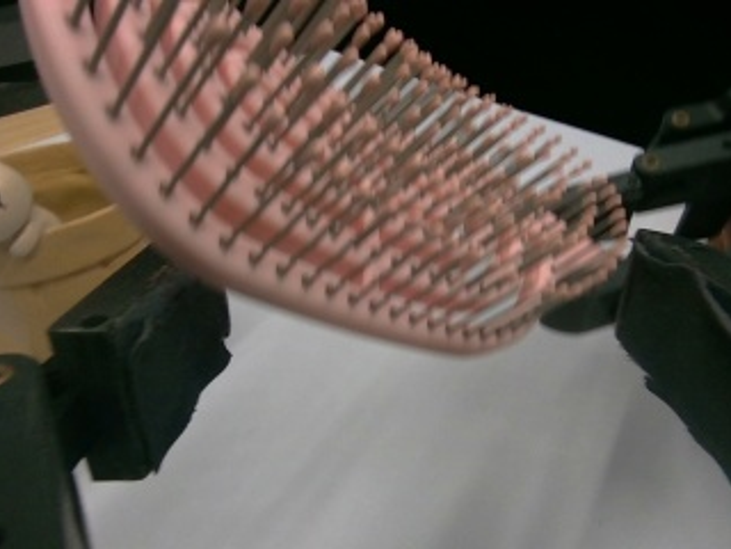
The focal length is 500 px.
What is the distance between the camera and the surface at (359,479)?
Somewhere near 19.6 centimeters.
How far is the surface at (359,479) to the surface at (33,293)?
Estimated: 13.8 centimeters.
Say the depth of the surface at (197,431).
The depth is 20.7 centimeters.
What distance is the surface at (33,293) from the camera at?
I'd say 18.0 centimeters.
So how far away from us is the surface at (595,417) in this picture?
Approximately 22.6 centimeters.
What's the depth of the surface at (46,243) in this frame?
About 17.3 centimeters from the camera.
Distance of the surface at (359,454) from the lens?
20.5 centimeters, roughly.
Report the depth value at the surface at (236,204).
Estimated at 7.2 centimeters.
